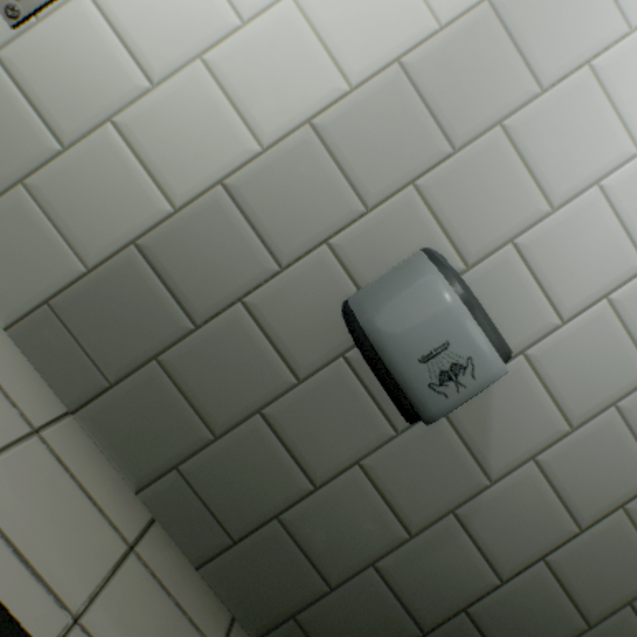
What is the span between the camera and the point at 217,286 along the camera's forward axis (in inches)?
51.8

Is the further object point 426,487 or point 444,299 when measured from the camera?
point 426,487

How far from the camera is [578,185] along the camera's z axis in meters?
1.20

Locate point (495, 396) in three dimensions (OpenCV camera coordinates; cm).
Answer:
(45, 20, 129)

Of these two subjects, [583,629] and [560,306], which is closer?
[560,306]

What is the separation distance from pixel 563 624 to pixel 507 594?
0.60 feet

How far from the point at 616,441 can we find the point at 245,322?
0.99 meters

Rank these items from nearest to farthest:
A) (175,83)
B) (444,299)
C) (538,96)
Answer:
(444,299)
(538,96)
(175,83)

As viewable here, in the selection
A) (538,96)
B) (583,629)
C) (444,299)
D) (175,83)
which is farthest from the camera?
(583,629)

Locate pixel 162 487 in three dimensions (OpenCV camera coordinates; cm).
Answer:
(-38, 42, 139)

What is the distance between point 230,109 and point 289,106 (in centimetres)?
14

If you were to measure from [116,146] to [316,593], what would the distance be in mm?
1208

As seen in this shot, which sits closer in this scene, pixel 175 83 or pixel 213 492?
pixel 175 83

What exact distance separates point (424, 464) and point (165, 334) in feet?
2.36

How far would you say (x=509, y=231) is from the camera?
123 centimetres

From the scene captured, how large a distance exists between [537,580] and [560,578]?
0.06 m

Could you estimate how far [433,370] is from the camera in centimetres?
107

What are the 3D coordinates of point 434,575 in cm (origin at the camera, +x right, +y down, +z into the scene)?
(31, 68, 136)

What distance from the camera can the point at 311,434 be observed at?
4.41 ft

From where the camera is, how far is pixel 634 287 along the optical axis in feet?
4.00

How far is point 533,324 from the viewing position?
1.26 meters

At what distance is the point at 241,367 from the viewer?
1336mm

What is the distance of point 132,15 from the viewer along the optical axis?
1252 millimetres
